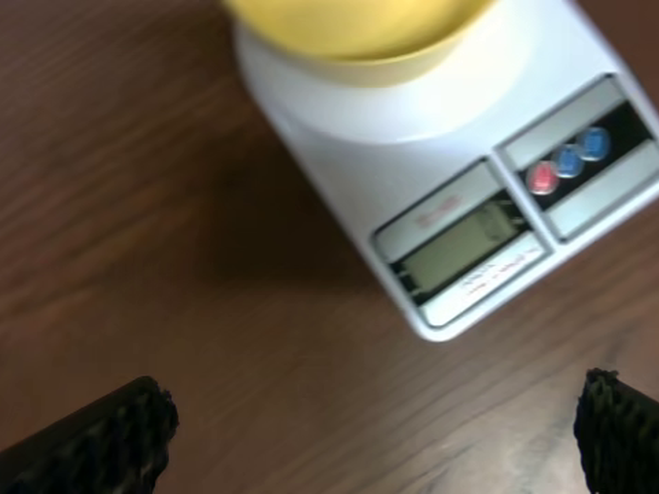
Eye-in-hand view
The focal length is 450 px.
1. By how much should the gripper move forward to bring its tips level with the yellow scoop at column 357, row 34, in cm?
~14 cm
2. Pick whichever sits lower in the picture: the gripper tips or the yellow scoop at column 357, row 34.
the gripper tips
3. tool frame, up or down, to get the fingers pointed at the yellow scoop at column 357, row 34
up
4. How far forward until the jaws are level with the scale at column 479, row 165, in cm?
~13 cm
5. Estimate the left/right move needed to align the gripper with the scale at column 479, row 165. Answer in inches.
right: 2 in
